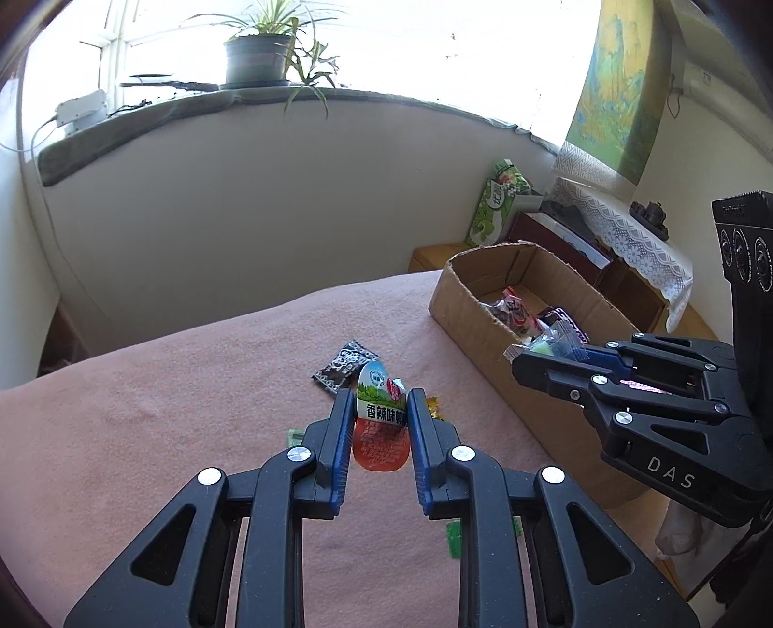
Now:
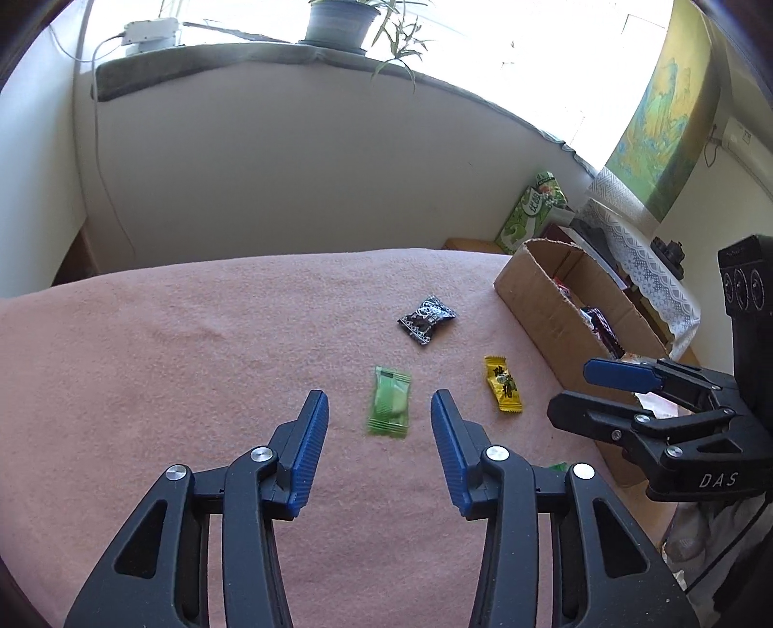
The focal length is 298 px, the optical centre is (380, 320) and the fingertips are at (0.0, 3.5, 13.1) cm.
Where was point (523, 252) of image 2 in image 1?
[448, 272]
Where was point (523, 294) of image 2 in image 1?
[456, 319]
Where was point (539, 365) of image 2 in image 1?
[485, 394]
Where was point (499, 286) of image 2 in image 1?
[434, 310]
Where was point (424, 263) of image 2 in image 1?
[347, 303]
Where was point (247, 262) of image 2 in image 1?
[177, 337]
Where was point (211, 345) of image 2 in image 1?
[148, 426]
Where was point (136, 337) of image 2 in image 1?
[94, 424]
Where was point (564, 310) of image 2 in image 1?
[496, 334]
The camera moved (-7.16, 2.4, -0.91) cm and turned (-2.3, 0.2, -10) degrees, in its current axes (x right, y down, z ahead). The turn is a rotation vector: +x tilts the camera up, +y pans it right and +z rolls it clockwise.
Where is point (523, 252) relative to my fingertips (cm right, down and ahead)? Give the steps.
Same point in image 1: (448, 272)
Lens distortion: too large to triangulate
Depth ≈ 25.0 cm
Right of the camera ≈ 13.4 cm
Down from the camera ≈ -6.3 cm
From the fingertips = (right, down, depth) - fingertips = (13.4, -6.3, 25.0) - (0.0, 3.5, 13.1) = (13.4, -9.8, 11.9) cm
Between the fingers? no
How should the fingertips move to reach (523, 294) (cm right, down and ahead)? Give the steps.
Same point in image 1: (456, 319)
Lens distortion: too large to triangulate
Depth ≈ 25.9 cm
Right of the camera ≈ 13.5 cm
Down from the camera ≈ -2.4 cm
From the fingertips = (right, down, depth) - fingertips = (13.5, -2.4, 25.9) - (0.0, 3.5, 13.1) = (13.5, -5.9, 12.8) cm
Between the fingers? no
